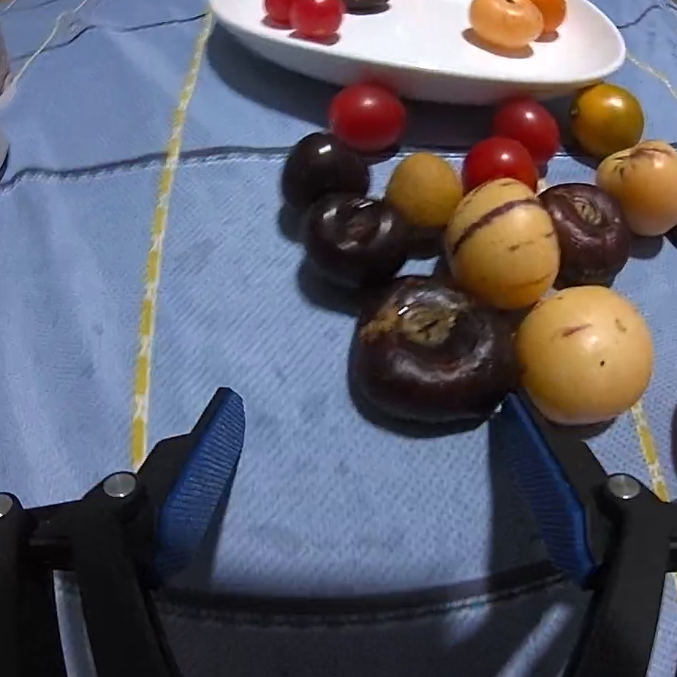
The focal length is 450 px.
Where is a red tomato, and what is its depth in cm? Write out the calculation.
Pixel: (367, 117)
Edge pixels: (329, 117), (406, 117)
Size in the image = 406 - 329 = 77 px
Actual size ≈ 3.0 cm
Depth = focal length * actual size / size in the image = 450 * 3.0 / 77 = 17.5 cm
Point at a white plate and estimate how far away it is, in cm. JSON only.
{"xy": [411, 47], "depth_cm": 22.7}
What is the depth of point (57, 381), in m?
0.120
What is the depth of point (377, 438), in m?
0.120
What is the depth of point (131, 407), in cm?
11.9
